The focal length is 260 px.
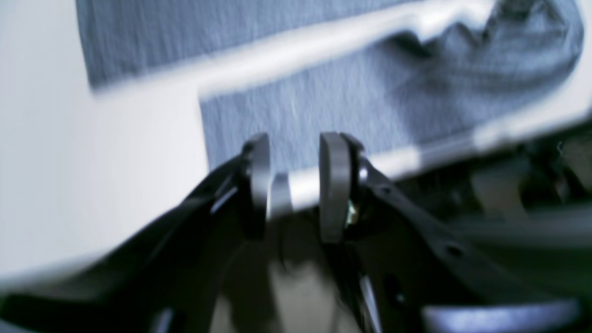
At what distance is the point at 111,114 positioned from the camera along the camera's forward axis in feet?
0.788

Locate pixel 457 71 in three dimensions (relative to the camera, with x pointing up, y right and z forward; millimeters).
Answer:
(94, 160, 249)

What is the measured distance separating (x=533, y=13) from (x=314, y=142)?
0.273 metres

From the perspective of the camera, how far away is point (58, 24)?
0.250 meters

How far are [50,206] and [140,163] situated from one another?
86 mm

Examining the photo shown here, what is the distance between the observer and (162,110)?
240mm

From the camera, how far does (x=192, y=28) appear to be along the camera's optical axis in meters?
0.252

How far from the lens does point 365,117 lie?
241 millimetres

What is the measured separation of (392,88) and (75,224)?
31.6cm

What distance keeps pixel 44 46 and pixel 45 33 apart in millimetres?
14

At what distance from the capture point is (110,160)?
23.4cm

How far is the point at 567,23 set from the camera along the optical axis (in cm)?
25.4

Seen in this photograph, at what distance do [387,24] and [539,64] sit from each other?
0.159m

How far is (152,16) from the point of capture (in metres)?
0.254

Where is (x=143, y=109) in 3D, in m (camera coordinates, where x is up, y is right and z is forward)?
(0.053, -0.142, 0.241)

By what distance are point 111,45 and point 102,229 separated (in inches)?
6.85

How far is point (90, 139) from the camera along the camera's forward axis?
0.237 m

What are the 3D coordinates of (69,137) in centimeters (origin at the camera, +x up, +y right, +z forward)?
(2.7, -20.9, 23.7)
